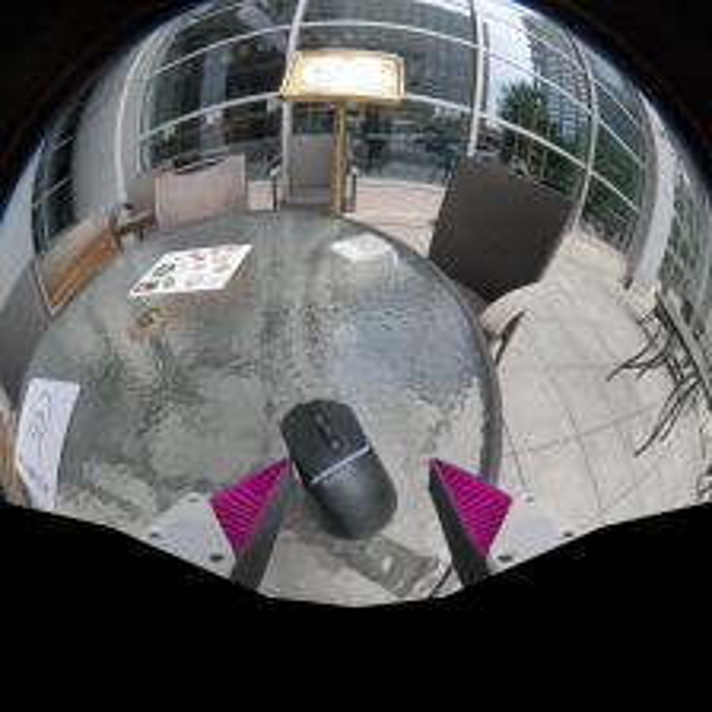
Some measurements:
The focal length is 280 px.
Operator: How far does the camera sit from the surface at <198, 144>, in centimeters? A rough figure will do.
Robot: 190 cm
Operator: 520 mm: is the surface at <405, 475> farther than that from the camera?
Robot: no
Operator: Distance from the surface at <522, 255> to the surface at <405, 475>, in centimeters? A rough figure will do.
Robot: 89 cm
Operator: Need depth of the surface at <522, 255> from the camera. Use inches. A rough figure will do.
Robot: 31 in
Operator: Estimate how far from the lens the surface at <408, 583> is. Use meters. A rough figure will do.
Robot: 0.15 m
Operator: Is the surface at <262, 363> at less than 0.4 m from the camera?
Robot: yes
